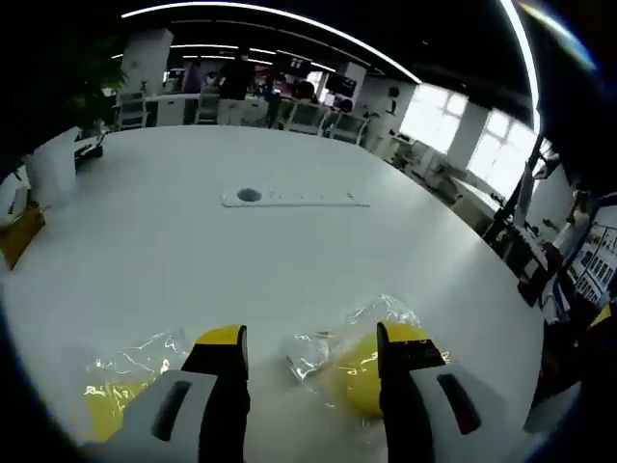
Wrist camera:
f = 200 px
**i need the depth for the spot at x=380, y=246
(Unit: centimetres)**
approx. 31.9 centimeters

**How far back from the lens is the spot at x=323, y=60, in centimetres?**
approx. 479.8 centimeters

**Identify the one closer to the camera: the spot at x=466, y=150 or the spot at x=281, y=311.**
the spot at x=281, y=311

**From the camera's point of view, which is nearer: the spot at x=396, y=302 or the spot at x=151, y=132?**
the spot at x=396, y=302

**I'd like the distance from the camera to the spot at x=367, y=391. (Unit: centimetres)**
approx. 13.0 centimeters

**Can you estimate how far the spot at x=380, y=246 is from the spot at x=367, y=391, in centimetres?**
approx. 22.9 centimeters

